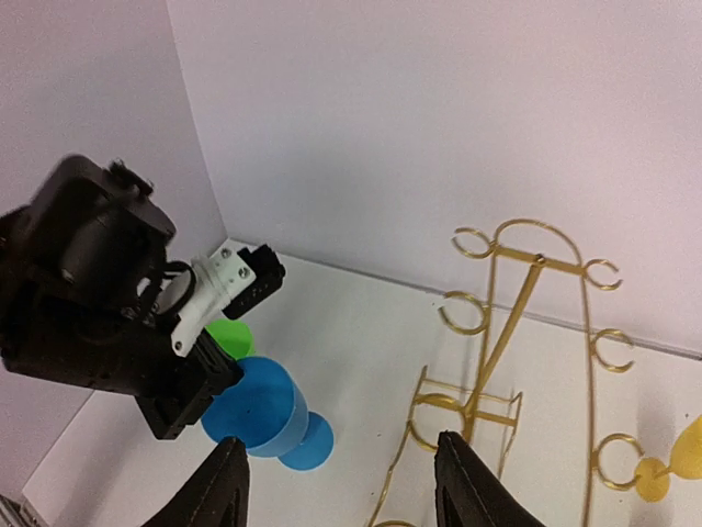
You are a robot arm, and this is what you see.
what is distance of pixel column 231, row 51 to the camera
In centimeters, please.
Approximately 54.4 centimeters.
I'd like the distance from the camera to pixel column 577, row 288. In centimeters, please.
Estimated at 57.9 centimeters.
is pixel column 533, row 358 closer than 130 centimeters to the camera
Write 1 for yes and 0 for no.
1
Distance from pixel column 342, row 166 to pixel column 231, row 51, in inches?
10.9 inches
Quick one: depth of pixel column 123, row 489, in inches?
Estimated at 17.1 inches.
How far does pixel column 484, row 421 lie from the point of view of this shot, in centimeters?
Pixel column 484, row 421 sits about 50.1 centimeters away.
